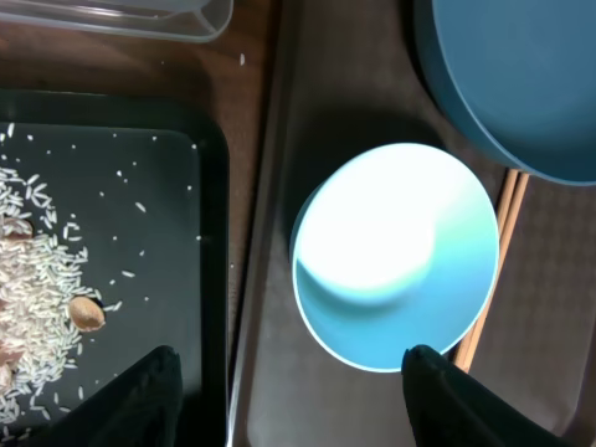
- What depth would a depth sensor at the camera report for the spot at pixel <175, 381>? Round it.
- approximately 9 cm
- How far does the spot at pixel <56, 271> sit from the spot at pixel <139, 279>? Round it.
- approximately 4 cm
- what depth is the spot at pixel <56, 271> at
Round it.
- approximately 20 cm
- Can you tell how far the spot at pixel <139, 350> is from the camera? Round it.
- approximately 22 cm
